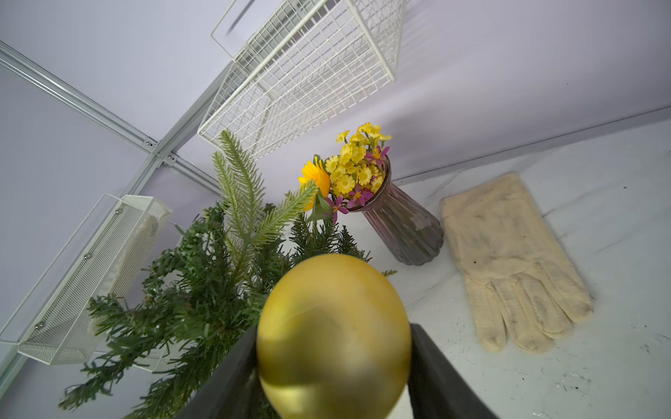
The depth of the spot at pixel (427, 328) exceeds that of the spot at pixel (510, 317) by 7cm.
The depth of the spot at pixel (608, 73) exceeds that of the spot at pixel (181, 391) by 16cm.
The depth of the spot at pixel (535, 61) exceeds that of the spot at pixel (375, 282) by 25cm.
In camera coordinates, the spot at pixel (398, 208) has a depth of 36cm.
Between the spot at pixel (398, 208) and the spot at pixel (608, 73), the distance is 33cm.
